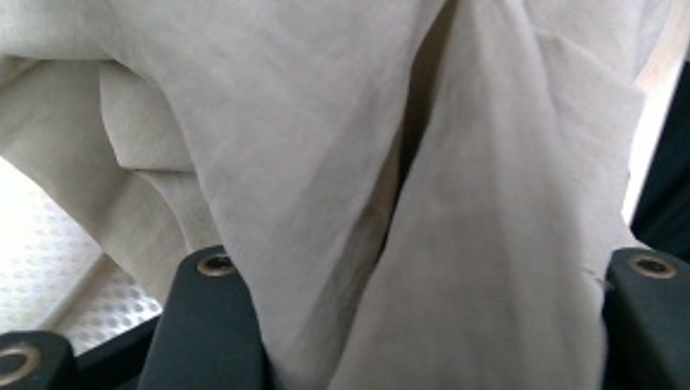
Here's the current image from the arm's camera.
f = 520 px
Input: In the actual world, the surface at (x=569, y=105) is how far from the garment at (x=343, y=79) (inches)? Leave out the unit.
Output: 1.3
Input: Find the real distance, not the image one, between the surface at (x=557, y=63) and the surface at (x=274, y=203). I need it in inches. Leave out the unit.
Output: 1.8
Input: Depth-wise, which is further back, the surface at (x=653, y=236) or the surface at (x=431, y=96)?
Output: surface at (x=653, y=236)
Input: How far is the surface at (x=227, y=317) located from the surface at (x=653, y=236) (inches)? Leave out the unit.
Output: 10.3
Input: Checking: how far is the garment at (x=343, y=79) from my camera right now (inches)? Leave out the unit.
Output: 2.7
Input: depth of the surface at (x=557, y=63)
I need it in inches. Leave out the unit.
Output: 2.9
